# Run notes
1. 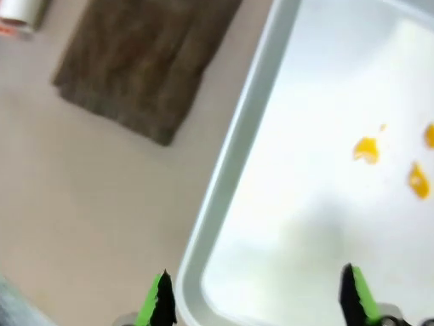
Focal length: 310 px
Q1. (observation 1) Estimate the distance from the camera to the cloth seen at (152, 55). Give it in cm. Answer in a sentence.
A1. The depth is 26.8cm.

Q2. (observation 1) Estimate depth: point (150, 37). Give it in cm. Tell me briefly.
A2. About 27.0cm from the camera.

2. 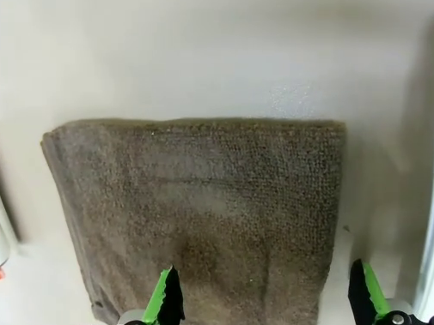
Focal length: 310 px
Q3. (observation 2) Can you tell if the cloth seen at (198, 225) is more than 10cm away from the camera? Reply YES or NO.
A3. YES

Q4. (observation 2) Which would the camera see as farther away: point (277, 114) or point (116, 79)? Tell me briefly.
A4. Looks like point (116, 79).

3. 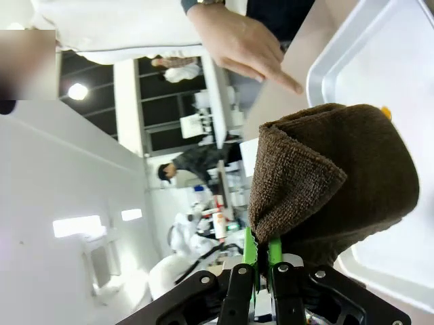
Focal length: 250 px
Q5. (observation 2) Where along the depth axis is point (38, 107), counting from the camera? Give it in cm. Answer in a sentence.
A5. It's roughly 17.7cm from the lens.

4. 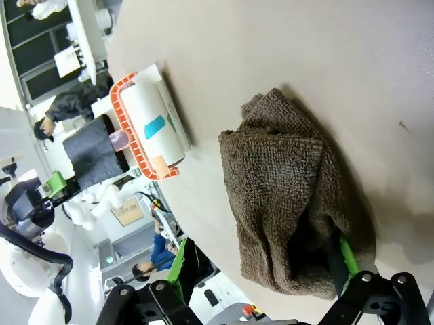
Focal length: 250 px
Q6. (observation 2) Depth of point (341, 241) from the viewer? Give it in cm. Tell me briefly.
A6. 13.7cm.

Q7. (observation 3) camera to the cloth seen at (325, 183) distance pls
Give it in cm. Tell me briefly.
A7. Close to 11.1cm.

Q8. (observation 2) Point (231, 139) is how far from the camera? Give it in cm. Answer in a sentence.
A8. Its depth is about 13.2cm.

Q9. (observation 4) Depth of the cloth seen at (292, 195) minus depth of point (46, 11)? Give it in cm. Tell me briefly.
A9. Close to -299.1cm.

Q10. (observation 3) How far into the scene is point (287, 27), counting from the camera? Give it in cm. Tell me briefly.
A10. About 52.3cm.

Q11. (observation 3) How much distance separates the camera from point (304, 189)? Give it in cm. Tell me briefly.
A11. Close to 11.5cm.

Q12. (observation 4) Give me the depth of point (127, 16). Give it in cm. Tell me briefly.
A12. Looks like 30.5cm.

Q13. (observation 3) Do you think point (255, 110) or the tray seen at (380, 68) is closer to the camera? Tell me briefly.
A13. the tray seen at (380, 68)

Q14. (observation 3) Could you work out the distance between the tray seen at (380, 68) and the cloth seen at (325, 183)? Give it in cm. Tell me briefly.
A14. Estimated: 24.3cm.

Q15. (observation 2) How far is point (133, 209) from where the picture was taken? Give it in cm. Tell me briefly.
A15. Roughly 16.3cm from the viewpoint.

